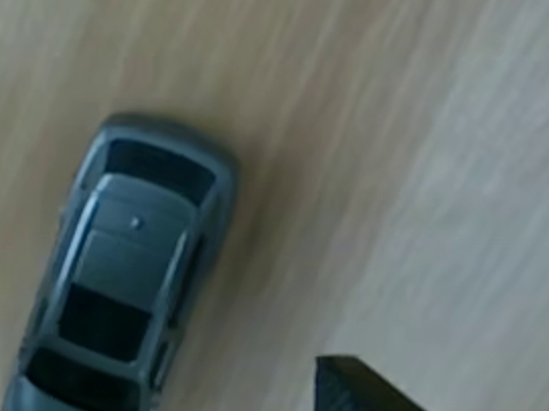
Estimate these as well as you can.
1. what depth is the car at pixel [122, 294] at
12.7 cm.
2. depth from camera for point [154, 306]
12.7 cm.
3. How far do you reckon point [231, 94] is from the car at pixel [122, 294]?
4.0 cm.
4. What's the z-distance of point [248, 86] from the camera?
13.7 cm.
